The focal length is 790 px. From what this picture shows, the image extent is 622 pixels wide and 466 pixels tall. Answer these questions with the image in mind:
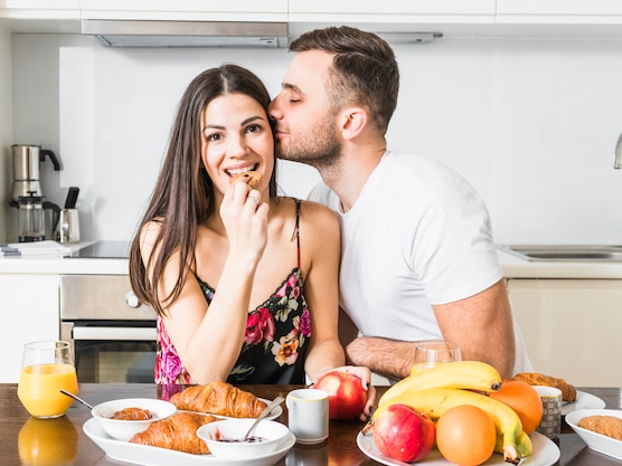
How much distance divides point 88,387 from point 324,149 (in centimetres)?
83

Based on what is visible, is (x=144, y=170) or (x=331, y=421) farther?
(x=144, y=170)

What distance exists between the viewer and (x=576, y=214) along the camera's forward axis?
10.7 feet

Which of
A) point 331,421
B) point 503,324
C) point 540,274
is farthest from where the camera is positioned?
point 540,274

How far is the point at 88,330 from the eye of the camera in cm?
263

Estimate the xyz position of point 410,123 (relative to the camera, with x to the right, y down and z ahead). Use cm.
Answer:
(41, -45, 325)

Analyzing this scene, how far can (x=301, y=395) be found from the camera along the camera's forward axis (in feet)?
3.95

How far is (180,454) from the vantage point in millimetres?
1069

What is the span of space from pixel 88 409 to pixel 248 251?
43cm

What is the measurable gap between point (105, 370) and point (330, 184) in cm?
121

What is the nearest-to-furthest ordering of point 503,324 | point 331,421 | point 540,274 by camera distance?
point 331,421, point 503,324, point 540,274

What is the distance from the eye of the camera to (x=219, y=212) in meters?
1.79

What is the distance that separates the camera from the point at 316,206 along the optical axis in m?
1.94

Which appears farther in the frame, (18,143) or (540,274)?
(18,143)

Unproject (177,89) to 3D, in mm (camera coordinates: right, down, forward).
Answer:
(-548, -587, 3224)

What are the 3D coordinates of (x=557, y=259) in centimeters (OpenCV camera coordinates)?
(86, 9, 276)

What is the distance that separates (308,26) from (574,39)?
3.66 ft

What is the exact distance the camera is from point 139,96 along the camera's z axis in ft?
10.6

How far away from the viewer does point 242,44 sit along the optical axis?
10.1ft

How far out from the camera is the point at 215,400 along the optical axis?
4.12ft

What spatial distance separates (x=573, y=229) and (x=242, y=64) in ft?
5.01

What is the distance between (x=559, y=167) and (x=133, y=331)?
1.83 metres

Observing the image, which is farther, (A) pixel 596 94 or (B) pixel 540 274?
(A) pixel 596 94
